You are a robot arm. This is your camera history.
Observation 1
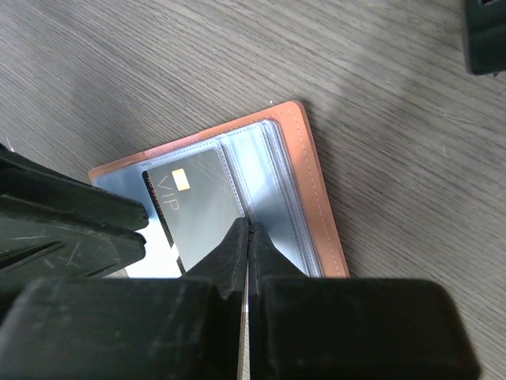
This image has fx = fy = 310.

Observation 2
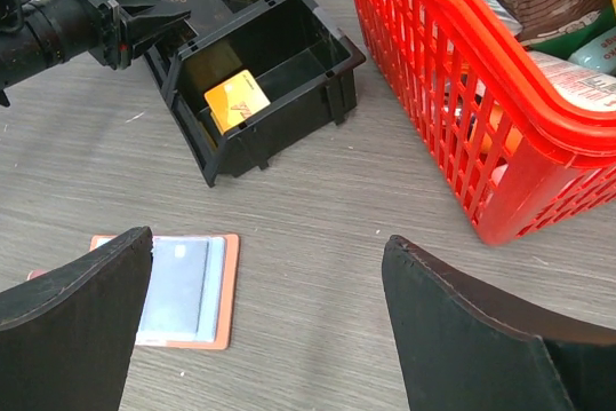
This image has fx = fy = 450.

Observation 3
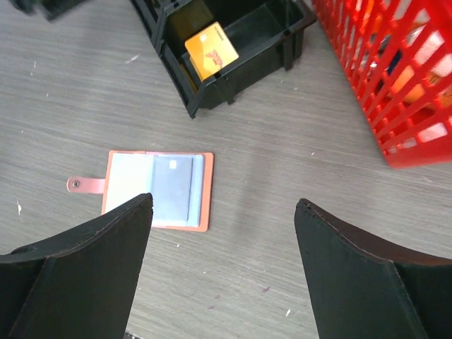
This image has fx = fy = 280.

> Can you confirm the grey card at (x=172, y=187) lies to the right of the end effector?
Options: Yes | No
No
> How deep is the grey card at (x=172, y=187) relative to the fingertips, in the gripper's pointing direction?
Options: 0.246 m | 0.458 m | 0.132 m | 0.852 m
0.132 m
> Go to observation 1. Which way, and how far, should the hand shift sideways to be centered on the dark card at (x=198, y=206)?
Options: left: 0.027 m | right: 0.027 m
left: 0.027 m
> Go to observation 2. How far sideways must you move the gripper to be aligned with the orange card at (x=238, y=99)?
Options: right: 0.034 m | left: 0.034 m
left: 0.034 m
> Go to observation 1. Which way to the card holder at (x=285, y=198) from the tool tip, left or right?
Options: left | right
right
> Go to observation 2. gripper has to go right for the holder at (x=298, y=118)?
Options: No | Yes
Yes
